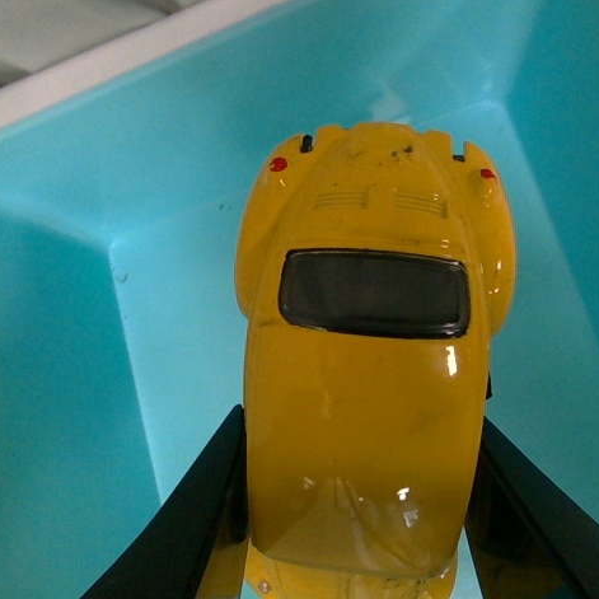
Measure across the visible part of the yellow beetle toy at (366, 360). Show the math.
Real size: about 3.6 cm
Opposite edges: (244, 360), (488, 360)
Size in the image = 488 - 244 = 244 px
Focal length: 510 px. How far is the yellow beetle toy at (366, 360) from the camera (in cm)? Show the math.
Distance = focal length * real size / size in the image = 510 * 3.6 / 244 = 7.5 cm
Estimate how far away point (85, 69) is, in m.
0.289
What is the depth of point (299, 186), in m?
0.083
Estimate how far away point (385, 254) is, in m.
0.073
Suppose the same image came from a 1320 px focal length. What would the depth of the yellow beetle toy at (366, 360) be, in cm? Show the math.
Distance = focal length * real size / size in the image = 1320 * 3.6 / 244 = 19.5 cm
